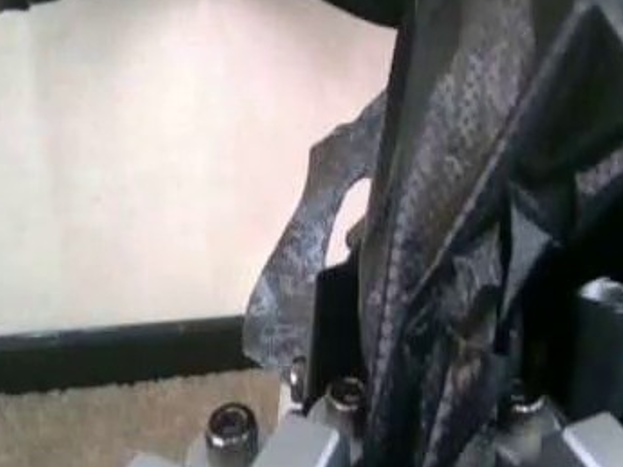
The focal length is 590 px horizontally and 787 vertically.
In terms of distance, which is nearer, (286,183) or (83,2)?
(83,2)

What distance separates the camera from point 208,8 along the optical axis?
41.7 centimetres

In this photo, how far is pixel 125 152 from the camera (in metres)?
0.45

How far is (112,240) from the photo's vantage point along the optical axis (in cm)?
49.0

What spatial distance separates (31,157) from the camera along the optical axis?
434mm

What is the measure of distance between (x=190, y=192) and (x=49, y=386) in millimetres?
191

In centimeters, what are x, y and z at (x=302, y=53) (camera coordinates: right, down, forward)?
(-0.6, -10.4, 45.6)

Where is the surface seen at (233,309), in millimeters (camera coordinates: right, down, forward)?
(-73, 55, 565)

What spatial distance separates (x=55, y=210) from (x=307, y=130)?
0.664 ft

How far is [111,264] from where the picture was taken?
0.50m

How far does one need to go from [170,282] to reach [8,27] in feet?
0.67

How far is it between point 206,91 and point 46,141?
117mm

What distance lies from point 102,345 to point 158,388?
0.06 metres

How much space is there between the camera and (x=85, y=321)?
52.2cm

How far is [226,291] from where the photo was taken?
55.4cm

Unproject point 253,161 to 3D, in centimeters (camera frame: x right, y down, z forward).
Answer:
(-4.7, -4.4, 49.3)

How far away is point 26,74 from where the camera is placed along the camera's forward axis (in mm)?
405

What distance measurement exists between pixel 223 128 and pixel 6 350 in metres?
0.23

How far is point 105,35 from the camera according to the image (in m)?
0.41
